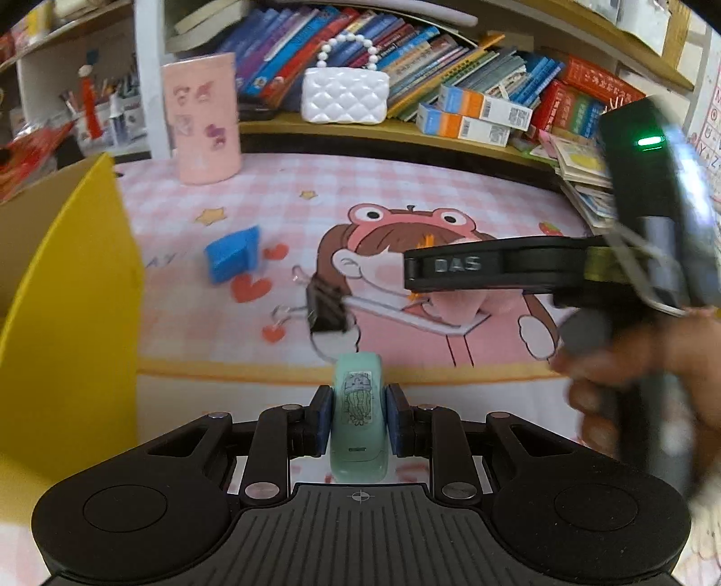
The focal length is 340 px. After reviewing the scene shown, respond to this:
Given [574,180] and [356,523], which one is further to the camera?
[574,180]

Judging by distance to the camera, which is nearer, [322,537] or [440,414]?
[322,537]

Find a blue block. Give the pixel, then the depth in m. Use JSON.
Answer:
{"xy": [232, 255], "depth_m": 0.243}

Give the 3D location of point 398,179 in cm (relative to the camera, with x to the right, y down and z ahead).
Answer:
(4.5, -16.7, 40.7)

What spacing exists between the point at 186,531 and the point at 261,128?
0.51 m

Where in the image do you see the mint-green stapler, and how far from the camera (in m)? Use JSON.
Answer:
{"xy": [358, 415], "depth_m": 0.123}

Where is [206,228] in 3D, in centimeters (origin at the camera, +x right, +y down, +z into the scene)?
(-15.4, -8.1, 30.1)

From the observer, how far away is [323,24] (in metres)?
0.36

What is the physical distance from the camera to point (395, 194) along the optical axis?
0.38 meters

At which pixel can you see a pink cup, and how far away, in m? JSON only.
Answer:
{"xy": [201, 117], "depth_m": 0.301}

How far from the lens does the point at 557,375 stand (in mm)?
221

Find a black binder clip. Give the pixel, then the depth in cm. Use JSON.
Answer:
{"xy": [327, 307], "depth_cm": 23.2}

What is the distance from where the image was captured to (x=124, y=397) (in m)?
0.16

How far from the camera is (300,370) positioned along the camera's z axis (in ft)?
0.68

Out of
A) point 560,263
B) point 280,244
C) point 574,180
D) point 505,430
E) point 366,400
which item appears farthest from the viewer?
point 574,180

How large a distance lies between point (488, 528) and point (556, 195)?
55.6cm

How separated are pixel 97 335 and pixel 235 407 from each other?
0.09 metres

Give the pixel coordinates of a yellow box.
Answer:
[68, 293]

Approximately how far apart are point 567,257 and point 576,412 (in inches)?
6.17

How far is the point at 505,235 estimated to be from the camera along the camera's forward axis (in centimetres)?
34.8

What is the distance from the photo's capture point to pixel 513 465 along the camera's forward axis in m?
0.07

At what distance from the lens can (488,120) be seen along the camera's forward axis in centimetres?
42.8
